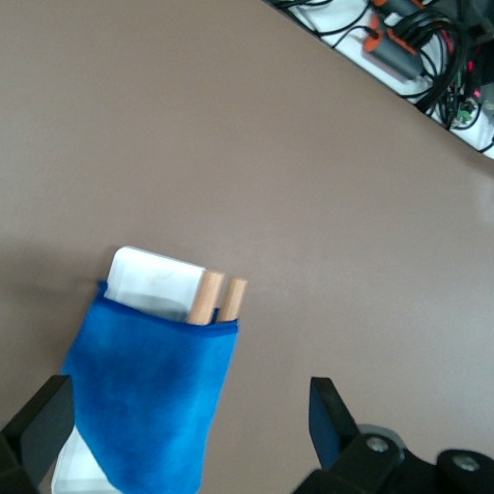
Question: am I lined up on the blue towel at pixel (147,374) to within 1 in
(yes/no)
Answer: No.

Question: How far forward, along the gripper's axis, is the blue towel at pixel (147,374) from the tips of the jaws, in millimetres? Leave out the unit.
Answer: 136

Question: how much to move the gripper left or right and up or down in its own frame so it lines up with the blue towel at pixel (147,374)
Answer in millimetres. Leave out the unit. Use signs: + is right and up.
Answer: [-42, -44]

